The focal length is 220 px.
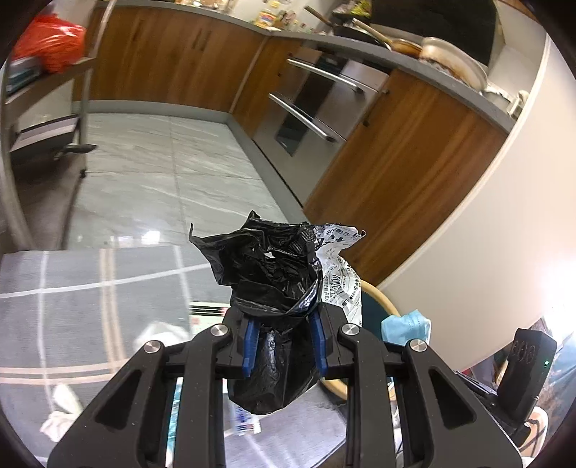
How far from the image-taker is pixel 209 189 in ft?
2.864

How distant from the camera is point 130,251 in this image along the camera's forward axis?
292 mm

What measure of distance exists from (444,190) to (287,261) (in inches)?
21.34

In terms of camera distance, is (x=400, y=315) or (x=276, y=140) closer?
(x=400, y=315)

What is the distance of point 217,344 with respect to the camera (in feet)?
0.231

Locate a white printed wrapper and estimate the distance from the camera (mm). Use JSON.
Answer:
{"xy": [342, 285], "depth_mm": 110}

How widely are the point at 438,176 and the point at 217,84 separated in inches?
56.37

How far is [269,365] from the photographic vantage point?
0.331 ft

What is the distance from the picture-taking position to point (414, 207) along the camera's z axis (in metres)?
0.516

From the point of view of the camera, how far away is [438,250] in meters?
0.381

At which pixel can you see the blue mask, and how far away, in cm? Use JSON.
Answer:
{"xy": [404, 324], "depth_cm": 17.7}

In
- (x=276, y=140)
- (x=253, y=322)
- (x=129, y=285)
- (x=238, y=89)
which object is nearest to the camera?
(x=253, y=322)

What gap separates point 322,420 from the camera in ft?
0.768

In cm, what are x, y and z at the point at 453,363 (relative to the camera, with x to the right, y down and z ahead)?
(37.5, 28.4, 32.4)

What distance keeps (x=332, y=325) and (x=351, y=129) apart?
0.726 metres

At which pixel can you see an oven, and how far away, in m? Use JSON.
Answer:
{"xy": [313, 104], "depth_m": 0.786}

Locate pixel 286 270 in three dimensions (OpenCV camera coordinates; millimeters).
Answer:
(1, 16, 101)

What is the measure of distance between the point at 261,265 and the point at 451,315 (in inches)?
18.26

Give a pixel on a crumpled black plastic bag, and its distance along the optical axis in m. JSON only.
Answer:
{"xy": [268, 273], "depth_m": 0.101}

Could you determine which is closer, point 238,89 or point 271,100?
point 271,100

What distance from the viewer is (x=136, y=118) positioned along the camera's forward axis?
101.5 cm
